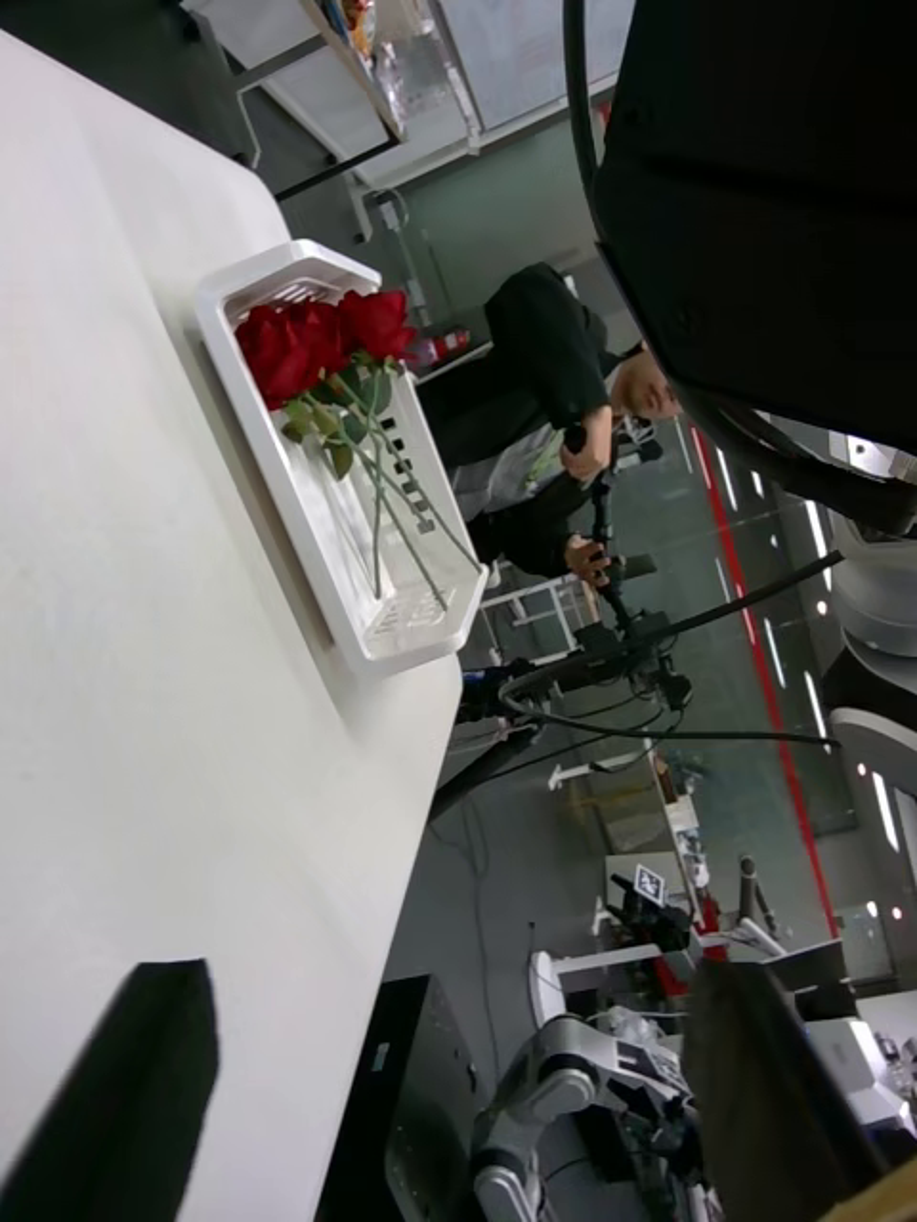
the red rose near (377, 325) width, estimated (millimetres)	62
